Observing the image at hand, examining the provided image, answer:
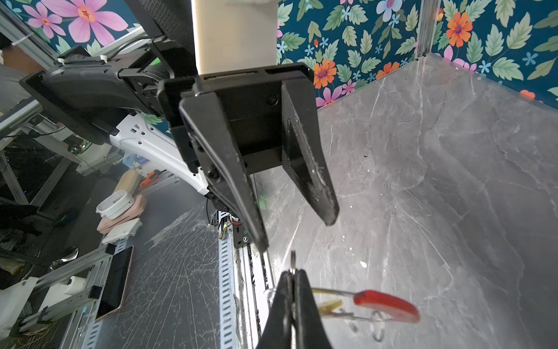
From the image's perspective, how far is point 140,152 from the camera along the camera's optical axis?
14.51 inches

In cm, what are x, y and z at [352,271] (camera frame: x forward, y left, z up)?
(38.7, -11.7, -19.1)

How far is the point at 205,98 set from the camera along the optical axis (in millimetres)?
103

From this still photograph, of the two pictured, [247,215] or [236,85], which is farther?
[236,85]

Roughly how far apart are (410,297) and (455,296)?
0.217 feet

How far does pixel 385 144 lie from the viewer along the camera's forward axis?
52.8cm

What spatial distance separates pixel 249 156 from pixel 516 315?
1.444 feet

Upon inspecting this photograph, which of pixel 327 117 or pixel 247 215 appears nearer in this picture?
pixel 247 215

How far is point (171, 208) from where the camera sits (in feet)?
2.144

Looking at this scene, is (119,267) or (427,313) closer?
(427,313)

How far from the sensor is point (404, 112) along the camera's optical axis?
57.1 cm

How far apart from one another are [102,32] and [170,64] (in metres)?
0.502

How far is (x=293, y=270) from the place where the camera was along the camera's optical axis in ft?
0.297

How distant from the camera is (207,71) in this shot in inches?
4.70

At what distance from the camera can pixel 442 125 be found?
1.659 feet

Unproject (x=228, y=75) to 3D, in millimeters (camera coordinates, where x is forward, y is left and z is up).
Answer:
(121, 40, 54)

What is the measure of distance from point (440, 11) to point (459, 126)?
400 mm

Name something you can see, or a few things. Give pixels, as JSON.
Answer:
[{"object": "keyring", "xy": [386, 304]}]
